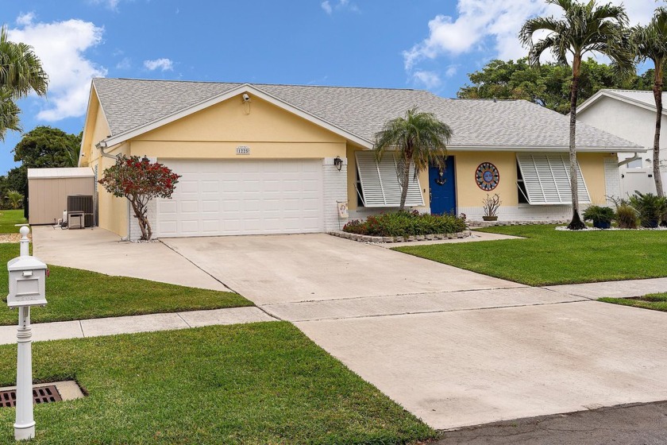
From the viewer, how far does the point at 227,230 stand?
17.5 metres

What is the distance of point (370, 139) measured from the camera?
19297 mm

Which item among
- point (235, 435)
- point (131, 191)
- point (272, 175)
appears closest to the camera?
point (235, 435)

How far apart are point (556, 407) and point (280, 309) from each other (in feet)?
14.2

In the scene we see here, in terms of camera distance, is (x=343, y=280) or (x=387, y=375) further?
(x=343, y=280)

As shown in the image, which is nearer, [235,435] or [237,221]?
[235,435]

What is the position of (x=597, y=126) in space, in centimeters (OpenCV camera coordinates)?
(1350, -489, 3173)

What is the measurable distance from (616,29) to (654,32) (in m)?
2.32

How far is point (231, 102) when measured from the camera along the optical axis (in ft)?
57.1

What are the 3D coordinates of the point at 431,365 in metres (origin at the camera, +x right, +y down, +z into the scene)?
(0.88, 1.28, 5.57)

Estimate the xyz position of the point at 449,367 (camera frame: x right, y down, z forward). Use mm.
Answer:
(1031, 1284, 5500)

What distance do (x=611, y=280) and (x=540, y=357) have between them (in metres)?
5.14

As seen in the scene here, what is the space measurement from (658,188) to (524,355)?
16422 millimetres

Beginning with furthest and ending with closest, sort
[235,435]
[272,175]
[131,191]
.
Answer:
[272,175] > [131,191] > [235,435]

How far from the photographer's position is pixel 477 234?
1712cm

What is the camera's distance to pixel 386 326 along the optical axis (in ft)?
23.4

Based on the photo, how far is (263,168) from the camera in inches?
703

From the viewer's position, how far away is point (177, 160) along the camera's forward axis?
17.0 meters

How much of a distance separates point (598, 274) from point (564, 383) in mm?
6194

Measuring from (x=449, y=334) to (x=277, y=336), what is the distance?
6.11 feet

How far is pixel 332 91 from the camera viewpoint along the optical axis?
985 inches

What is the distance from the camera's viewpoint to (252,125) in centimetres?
1755
